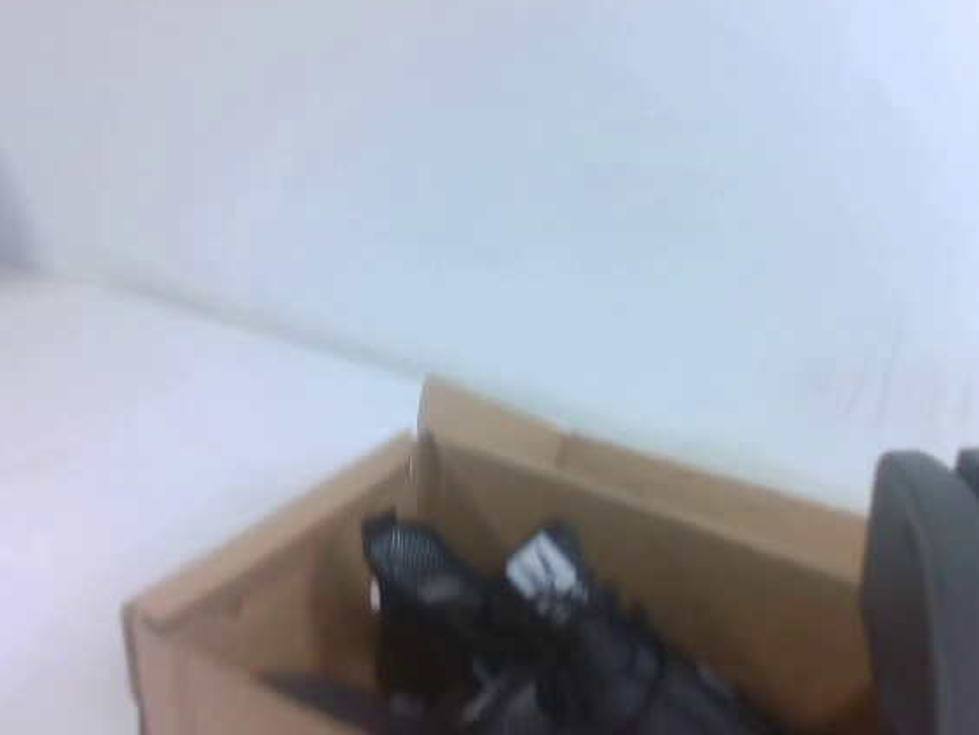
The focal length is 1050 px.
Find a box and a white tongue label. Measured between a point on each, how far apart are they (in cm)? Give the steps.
Box: at (744, 570), depth ≈ 54.1 cm
White tongue label: at (543, 573), depth ≈ 50.4 cm
Difference across the image ≈ 10.3 cm
Depth difference = 54.1 - 50.4 = 3.7 cm
Distance = √(difference across the image² + depth difference²) = √(10.3² + 3.7²) = 10.9 cm
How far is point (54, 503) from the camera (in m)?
0.762
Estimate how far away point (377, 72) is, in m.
0.864
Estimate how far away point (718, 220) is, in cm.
77.2
